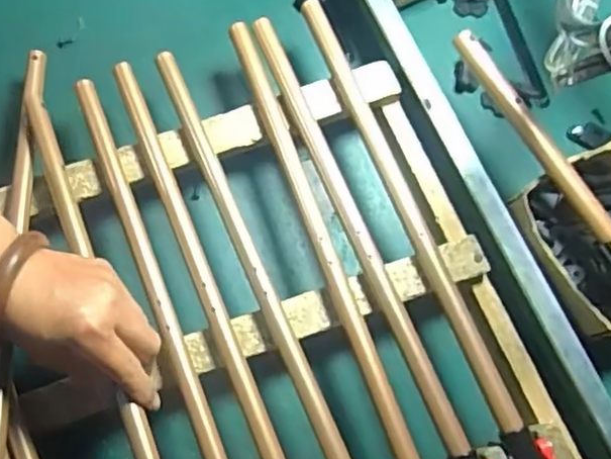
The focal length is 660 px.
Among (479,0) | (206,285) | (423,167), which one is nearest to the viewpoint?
(206,285)

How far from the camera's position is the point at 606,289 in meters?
0.571

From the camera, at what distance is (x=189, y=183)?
0.573 m

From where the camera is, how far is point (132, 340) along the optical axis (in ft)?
1.358

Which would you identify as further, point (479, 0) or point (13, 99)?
point (479, 0)

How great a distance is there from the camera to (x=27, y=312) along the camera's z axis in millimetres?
378

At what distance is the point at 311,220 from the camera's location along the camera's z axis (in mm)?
521

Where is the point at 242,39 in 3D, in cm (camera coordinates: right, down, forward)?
(-5.5, -15.7, 55.8)

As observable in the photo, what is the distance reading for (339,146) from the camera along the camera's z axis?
1.986ft

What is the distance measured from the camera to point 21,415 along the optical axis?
0.456 m

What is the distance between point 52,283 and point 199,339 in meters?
0.133

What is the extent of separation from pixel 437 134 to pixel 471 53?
67 millimetres

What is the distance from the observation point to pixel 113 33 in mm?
616

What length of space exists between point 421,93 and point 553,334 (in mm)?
220

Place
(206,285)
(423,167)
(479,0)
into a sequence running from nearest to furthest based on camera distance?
(206,285), (423,167), (479,0)

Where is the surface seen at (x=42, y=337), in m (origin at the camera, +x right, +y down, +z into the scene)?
(-0.162, 0.066, 0.381)

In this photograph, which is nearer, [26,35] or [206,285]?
[206,285]

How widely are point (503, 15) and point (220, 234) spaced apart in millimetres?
341

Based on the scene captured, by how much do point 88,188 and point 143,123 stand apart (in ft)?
0.229

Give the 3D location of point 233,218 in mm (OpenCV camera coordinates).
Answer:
(-57, -8, 506)

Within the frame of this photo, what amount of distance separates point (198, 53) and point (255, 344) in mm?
285

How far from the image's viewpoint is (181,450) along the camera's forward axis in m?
0.510
